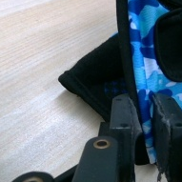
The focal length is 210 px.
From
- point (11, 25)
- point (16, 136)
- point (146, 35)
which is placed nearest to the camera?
point (146, 35)

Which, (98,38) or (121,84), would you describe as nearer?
(121,84)

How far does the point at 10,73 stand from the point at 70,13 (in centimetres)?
7.8

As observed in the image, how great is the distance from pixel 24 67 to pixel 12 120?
40 mm

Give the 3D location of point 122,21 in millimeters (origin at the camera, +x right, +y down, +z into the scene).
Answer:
(15, -32, 94)

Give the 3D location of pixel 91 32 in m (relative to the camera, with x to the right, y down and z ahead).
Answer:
(0.001, -0.050, 0.180)

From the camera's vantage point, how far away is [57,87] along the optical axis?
0.14m

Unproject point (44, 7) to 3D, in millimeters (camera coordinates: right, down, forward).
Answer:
(-39, -71, 186)

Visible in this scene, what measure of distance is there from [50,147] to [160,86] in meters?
0.07

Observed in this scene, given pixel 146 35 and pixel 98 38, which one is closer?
pixel 146 35

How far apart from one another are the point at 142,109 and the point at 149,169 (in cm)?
5.4

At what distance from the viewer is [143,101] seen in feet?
0.29

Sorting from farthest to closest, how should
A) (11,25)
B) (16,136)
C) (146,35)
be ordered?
1. (11,25)
2. (16,136)
3. (146,35)

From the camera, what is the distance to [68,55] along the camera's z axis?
161 mm

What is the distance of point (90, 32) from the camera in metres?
0.18

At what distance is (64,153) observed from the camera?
0.394 ft

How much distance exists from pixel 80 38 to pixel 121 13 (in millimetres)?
78

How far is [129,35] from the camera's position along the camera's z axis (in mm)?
92

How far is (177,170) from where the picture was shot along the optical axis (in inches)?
2.56

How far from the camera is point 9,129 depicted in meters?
0.12

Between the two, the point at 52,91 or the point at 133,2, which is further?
the point at 52,91

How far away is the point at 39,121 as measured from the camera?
12.9 centimetres

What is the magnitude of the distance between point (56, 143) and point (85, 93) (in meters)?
0.03
